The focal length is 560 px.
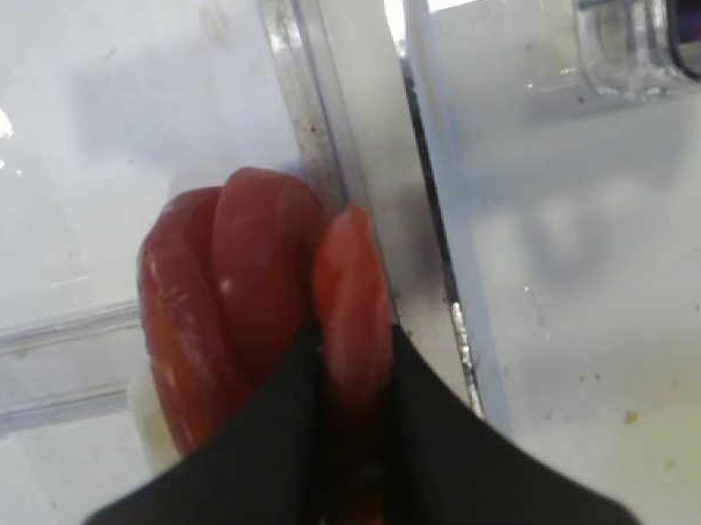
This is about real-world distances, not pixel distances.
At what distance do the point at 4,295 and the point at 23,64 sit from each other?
7.7cm

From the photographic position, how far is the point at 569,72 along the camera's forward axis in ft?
0.502

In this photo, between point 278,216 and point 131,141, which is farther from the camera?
point 131,141

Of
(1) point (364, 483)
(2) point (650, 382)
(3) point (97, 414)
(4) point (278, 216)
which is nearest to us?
(1) point (364, 483)

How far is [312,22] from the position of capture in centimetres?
15.6

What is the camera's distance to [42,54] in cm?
16.7

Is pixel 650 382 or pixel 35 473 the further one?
pixel 35 473

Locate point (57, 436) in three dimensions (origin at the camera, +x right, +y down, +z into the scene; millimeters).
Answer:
(-106, 63, 209)

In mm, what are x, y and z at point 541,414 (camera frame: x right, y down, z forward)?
(61, 49, 186)

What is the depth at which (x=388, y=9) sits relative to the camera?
15.3 centimetres

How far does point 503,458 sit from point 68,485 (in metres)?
0.199

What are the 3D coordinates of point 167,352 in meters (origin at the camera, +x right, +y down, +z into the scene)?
(-0.038, 0.019, 0.120)

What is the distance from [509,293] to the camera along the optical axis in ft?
0.572

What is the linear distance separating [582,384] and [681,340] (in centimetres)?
3.2

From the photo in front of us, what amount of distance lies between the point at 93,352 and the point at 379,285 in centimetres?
13.6

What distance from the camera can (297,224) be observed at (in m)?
0.139

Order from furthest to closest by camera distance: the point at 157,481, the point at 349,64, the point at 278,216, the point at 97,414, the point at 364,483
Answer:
the point at 97,414 > the point at 349,64 > the point at 278,216 > the point at 364,483 > the point at 157,481

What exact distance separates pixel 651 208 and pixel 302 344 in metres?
0.114

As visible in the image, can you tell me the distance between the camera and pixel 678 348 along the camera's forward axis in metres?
0.175

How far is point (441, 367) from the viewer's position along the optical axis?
18.5 cm

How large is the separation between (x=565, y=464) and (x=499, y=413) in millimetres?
28

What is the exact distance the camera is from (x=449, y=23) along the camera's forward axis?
0.500 feet
